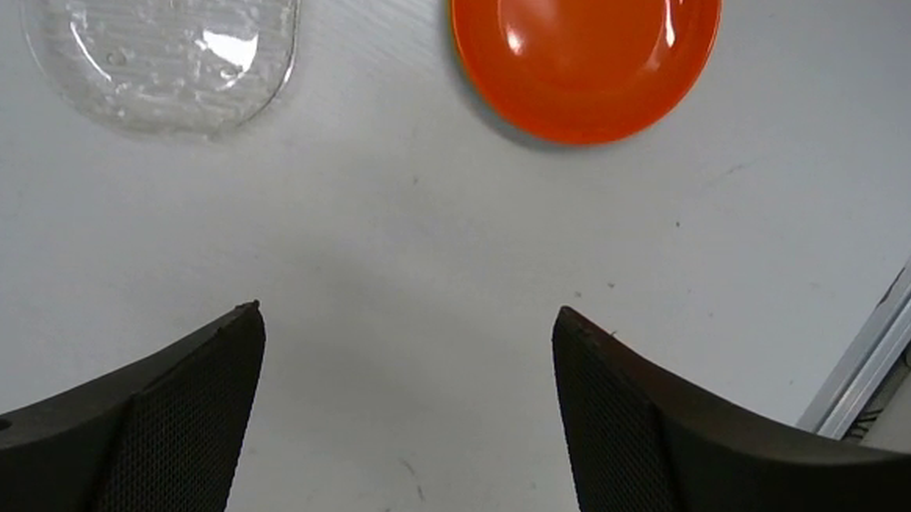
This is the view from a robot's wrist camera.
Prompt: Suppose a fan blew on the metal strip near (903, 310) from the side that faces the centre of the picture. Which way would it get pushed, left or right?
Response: Right.

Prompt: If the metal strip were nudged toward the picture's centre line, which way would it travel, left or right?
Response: Left.

